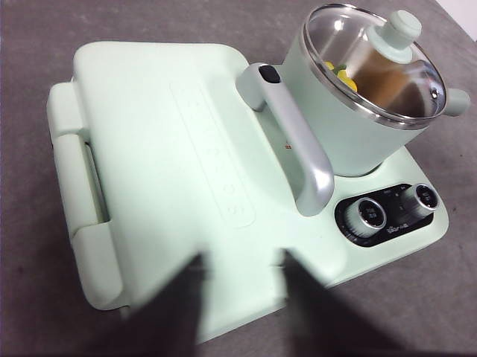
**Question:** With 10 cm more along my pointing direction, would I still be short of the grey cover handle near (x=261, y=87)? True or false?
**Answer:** True

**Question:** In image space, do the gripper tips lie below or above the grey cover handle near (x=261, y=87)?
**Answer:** Below

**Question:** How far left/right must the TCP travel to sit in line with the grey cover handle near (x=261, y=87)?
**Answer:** 1.3 cm to the right

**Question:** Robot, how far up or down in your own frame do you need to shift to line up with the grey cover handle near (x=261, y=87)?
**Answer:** 4.4 cm up

